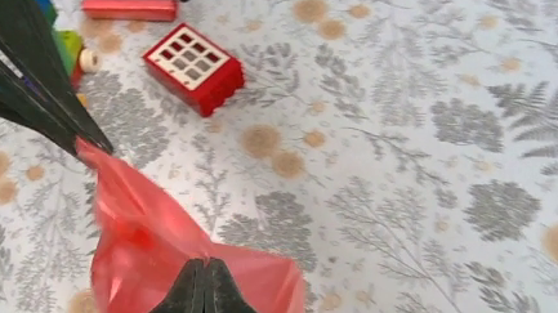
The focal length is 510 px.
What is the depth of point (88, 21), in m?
0.65
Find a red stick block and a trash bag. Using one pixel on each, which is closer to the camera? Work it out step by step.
Red stick block: at (148, 9), depth ≈ 60.7 cm
Trash bag: at (148, 238), depth ≈ 17.3 cm
Depths: 17.3 < 60.7
Answer: trash bag
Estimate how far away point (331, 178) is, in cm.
48.9
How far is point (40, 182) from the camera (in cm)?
55.4
